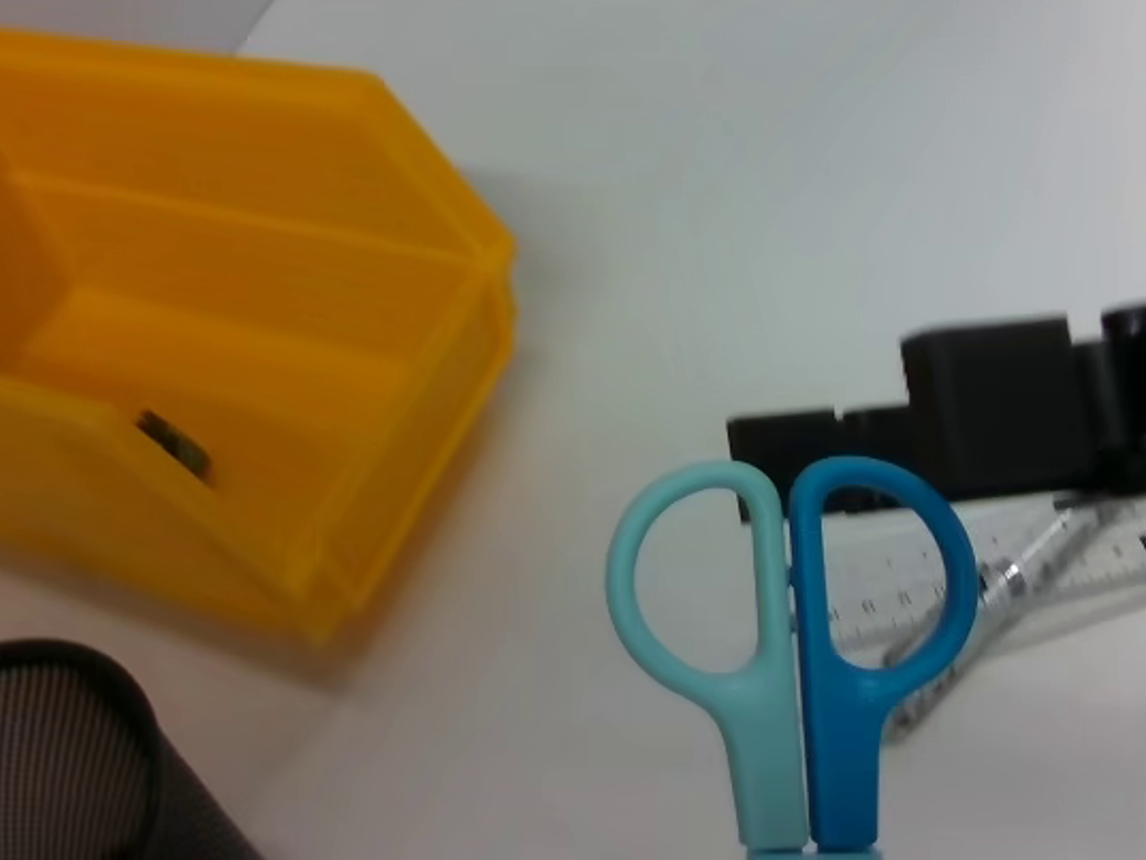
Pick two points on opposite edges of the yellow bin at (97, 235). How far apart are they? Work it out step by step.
True size ≈ 16.4 cm
Opposite edges: (132, 583), (195, 55)
Apparent size = √((195 − 132)² + (583 − 55)²) = 532 px
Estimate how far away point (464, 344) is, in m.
0.396
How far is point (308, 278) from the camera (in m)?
0.450
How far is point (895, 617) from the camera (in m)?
0.348
